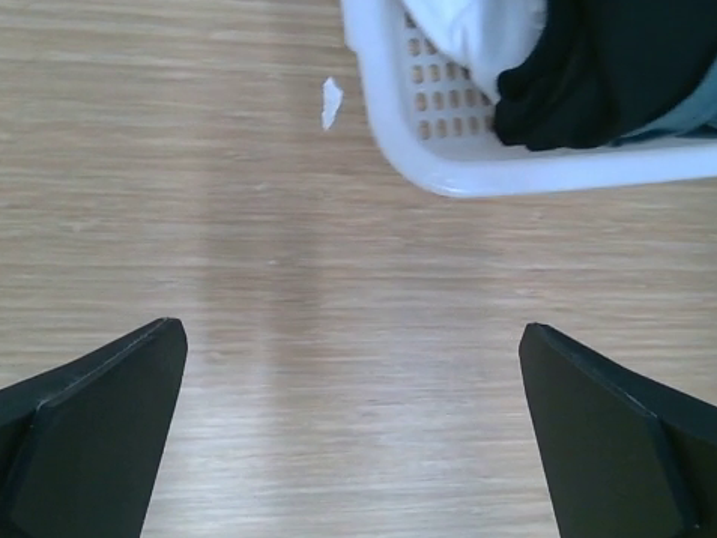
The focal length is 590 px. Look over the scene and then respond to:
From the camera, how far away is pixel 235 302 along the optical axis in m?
0.316

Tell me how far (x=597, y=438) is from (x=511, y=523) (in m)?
0.259

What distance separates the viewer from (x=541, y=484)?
33.6 cm

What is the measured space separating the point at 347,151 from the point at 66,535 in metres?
0.263

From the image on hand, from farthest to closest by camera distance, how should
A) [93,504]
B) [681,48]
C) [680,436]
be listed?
[681,48]
[93,504]
[680,436]

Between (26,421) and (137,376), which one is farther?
(137,376)

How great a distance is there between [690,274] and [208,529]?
0.315 m

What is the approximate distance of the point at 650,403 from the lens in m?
0.094

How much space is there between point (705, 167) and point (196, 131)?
0.808ft

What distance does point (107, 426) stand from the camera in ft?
0.353

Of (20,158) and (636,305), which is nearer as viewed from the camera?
(20,158)

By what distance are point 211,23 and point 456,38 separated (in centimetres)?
13.4

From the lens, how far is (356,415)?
32.2 cm

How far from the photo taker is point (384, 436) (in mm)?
324

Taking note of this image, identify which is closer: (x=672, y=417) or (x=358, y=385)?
(x=672, y=417)

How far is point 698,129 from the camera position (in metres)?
0.287

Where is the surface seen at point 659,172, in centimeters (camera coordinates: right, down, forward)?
(12.4, -4.0, 24.1)

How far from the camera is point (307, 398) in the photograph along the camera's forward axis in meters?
0.319

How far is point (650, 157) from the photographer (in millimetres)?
240

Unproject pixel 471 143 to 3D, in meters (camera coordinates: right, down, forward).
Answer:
(0.064, -0.071, 0.332)

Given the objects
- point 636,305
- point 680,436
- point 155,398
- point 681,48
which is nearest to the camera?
point 680,436

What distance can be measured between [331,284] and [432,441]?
0.340 ft

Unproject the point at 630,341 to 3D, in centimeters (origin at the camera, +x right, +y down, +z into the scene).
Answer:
(16.2, 4.3, 34.8)
